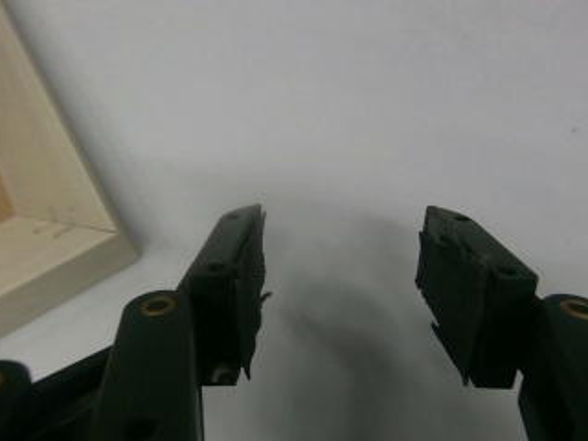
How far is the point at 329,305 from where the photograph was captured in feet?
0.40

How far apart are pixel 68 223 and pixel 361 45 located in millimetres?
141

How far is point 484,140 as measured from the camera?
15.2cm

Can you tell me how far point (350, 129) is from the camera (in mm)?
156

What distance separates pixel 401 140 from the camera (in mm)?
153

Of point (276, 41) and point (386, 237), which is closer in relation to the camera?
point (386, 237)

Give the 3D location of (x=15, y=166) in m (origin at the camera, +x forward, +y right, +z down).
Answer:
(0.157, -0.109, -0.021)

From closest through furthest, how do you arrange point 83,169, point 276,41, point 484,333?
point 484,333
point 83,169
point 276,41

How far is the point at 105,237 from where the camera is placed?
132 mm

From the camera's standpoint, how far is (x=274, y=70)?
0.17 meters

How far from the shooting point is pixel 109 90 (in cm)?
16.8

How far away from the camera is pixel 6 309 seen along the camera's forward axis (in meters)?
0.13

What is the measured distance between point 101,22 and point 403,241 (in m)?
0.17

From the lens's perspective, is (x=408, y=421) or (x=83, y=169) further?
(x=83, y=169)

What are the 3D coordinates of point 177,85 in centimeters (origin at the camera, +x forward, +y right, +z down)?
(16.9, -4.9, -5.7)

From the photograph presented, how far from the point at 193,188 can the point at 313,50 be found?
3.36 inches

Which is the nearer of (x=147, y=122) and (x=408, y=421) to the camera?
(x=408, y=421)

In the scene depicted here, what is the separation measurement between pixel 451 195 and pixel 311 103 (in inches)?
2.61

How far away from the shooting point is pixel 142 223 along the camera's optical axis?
0.14 m

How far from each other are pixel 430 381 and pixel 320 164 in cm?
8.1

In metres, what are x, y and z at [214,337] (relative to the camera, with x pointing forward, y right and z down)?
(0.076, -0.015, 0.022)

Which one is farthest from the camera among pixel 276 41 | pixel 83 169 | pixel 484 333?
pixel 276 41
